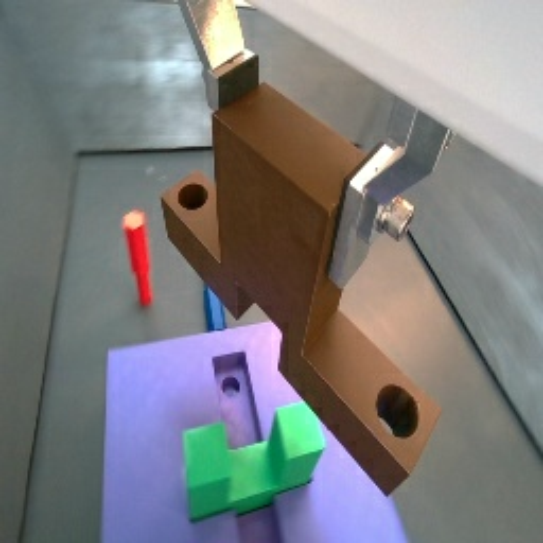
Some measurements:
**What is the distance between the camera and point x=255, y=412, in millimetres? Just the number.**
318

**Please verify whether the lens is less than 280 millimetres from point x=168, y=143. Yes or no?**
no

**I want to know how far point x=272, y=51 is from the camera. (Unit: millimetres) Just the number.**
646

